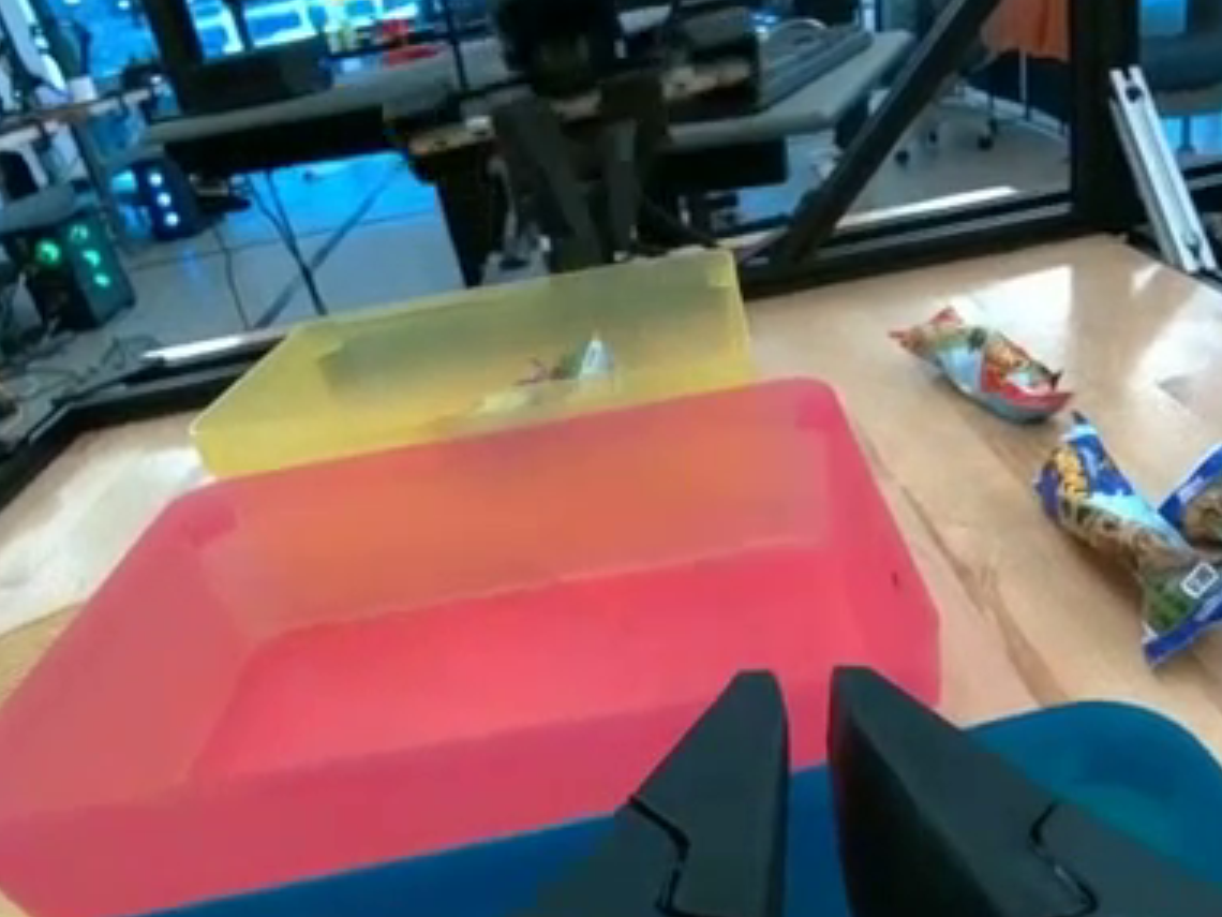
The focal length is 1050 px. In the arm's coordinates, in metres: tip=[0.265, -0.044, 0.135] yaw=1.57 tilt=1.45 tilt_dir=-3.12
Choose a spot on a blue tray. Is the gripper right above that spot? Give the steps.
Blue tray: pixel (1101, 751)
Where the gripper would land: below the image
Error right in the image: about 0.061 m
Error up in the image: about 0.084 m
Image right, in the arm's axes = (cos(yaw), sin(yaw)) = (cos(1.57), sin(1.57)) = (0.001, 1.000)
Image up, in the arm's axes = (-sin(yaw), cos(yaw)) = (-1.000, 0.001)
Move = error right * image right + error up * image up = 0.061 * (0.001, 1.000) + 0.084 * (-1.000, 0.001) = (-0.084, 0.061) m
New position = tip + move = (0.265, -0.044) + (-0.084, 0.061) = (0.181, 0.017) m
Distance to move = sqrt((-0.084)^2 + 0.061^2) = 0.104 m
Lined up (within 0.02 m)? 0.104 >= 0.02, so no
